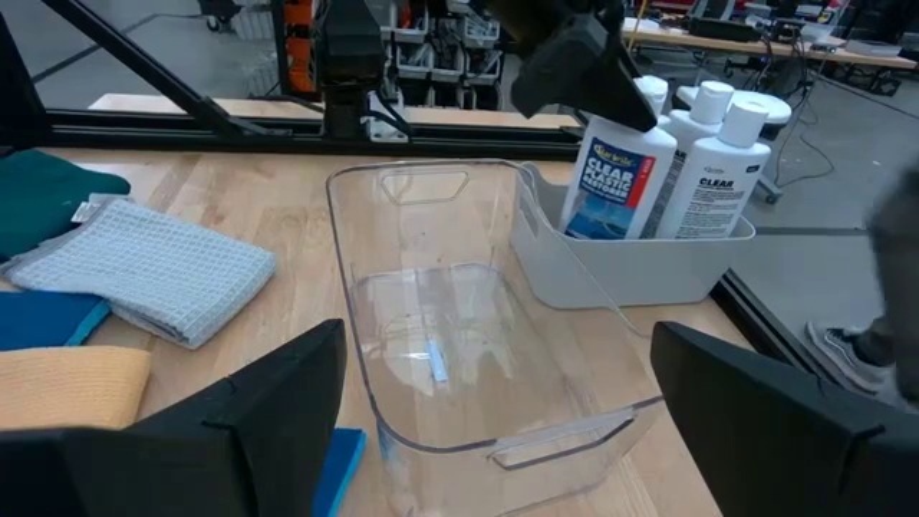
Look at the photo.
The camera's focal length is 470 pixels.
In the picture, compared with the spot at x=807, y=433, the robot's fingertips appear higher.
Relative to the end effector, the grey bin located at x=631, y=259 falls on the right.
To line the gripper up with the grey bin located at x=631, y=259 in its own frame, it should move 13.4 centimeters to the right and 8.2 centimeters down.
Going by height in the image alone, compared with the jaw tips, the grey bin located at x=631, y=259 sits higher.
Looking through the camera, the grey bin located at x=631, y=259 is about 39.6 centimeters away.
